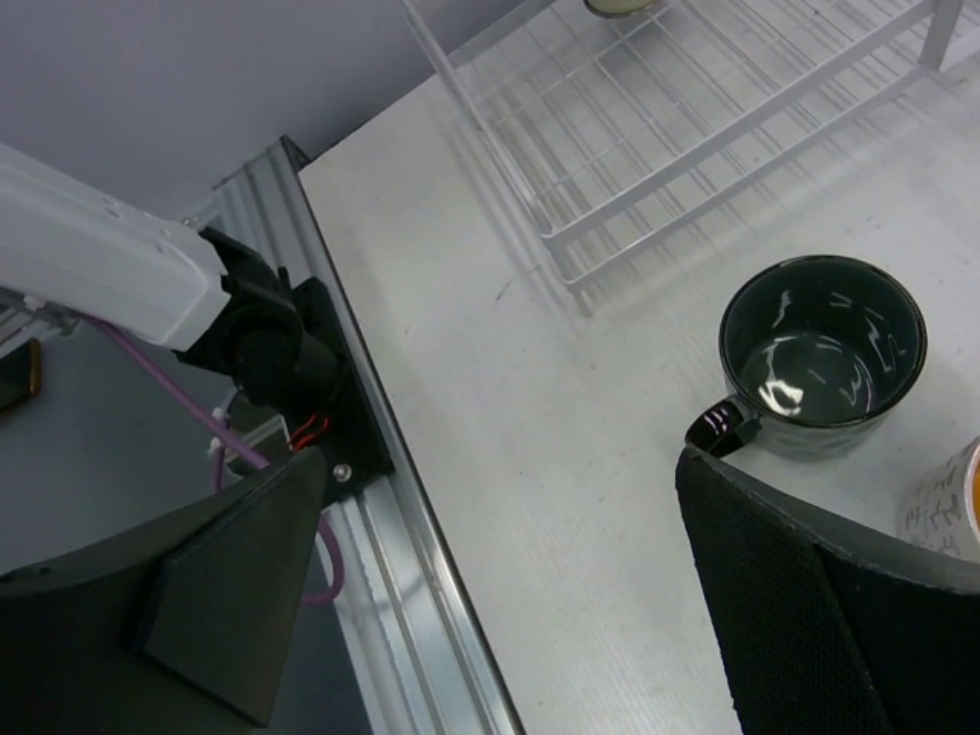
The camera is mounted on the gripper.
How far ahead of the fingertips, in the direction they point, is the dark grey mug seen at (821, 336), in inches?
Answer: About 6.4 inches along the axis.
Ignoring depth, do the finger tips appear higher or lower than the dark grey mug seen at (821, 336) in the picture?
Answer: The finger tips are lower in the picture.
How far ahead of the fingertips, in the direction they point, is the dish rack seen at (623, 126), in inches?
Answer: About 14.8 inches along the axis.
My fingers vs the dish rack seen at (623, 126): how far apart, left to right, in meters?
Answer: Roughly 0.098 meters to the right for the dish rack seen at (623, 126).
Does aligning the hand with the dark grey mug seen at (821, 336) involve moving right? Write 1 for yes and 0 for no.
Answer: 1
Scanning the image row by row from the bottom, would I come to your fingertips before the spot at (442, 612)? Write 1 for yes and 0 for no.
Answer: 0.
